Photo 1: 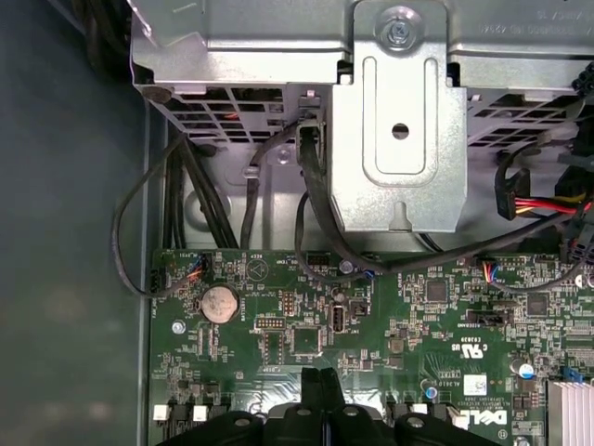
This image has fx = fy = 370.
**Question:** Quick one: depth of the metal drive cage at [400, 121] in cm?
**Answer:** 12.9

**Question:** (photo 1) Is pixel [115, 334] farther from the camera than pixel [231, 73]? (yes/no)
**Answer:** yes

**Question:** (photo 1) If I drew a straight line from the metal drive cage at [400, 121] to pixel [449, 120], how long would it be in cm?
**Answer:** 1.8

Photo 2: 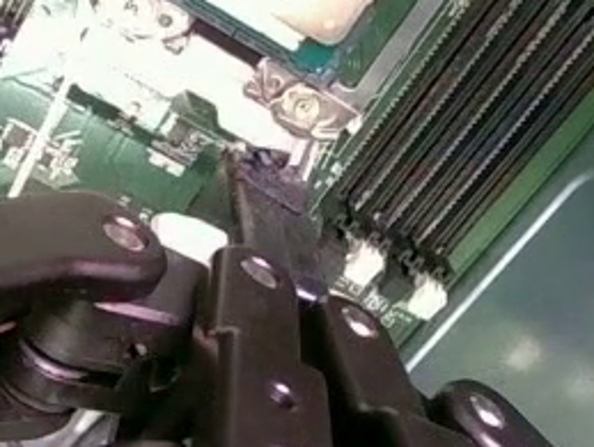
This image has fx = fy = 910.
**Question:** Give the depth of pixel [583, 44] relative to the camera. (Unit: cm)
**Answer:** 22.7

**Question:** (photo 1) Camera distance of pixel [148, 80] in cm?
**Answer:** 13.6

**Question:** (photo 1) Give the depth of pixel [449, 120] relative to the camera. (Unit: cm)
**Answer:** 12.9

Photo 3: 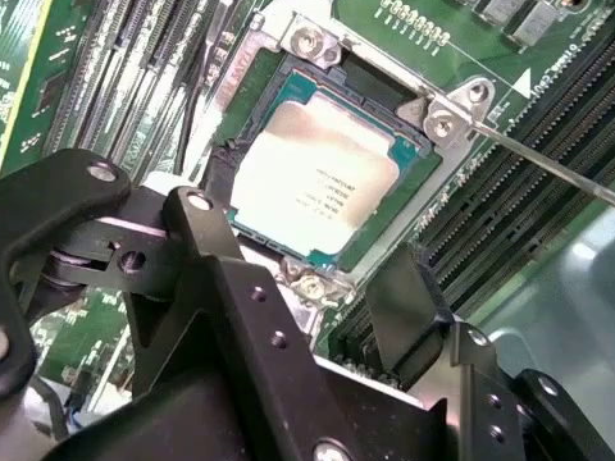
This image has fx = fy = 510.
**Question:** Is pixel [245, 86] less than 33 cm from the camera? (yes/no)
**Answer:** yes

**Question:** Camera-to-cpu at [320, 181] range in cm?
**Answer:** 15.6

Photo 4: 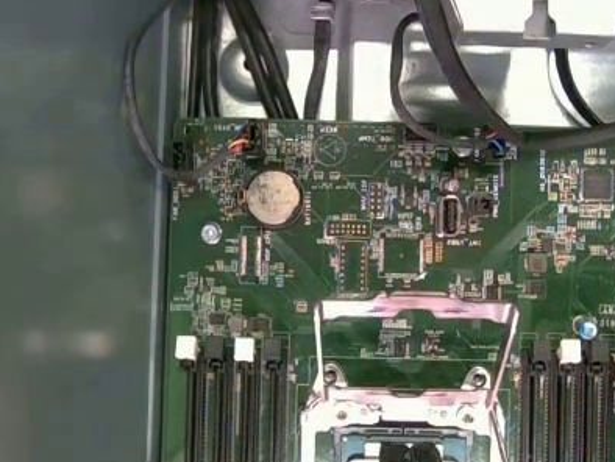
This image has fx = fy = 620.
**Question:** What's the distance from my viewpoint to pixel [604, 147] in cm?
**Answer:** 22.5

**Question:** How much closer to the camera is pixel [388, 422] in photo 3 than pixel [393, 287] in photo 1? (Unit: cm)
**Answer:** 12.5

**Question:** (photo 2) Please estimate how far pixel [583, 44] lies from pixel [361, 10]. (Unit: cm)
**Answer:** 5.6

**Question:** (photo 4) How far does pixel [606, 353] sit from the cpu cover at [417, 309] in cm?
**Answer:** 6.9

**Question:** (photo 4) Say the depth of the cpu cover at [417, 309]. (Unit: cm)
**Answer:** 23.1

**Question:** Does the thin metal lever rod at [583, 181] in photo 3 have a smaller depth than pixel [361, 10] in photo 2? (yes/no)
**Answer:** yes

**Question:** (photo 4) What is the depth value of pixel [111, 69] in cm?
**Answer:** 19.4

